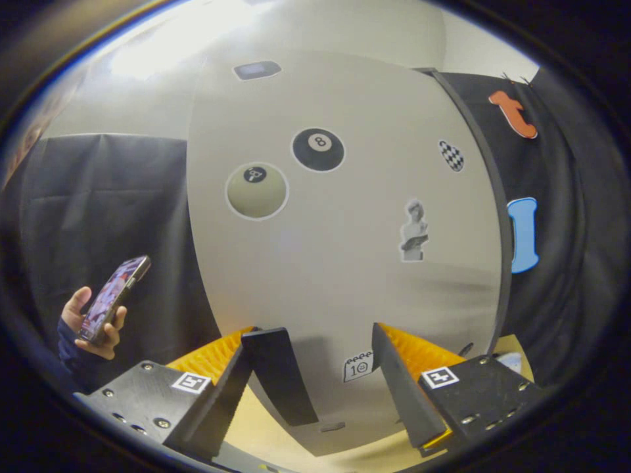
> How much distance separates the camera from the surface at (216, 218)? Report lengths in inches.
4.8 in
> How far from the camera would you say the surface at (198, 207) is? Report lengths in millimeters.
119 mm
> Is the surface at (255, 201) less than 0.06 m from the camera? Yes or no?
no
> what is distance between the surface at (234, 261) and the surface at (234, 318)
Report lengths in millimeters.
42 mm
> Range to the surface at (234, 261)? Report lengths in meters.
0.123 m
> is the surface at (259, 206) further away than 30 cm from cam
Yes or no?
no
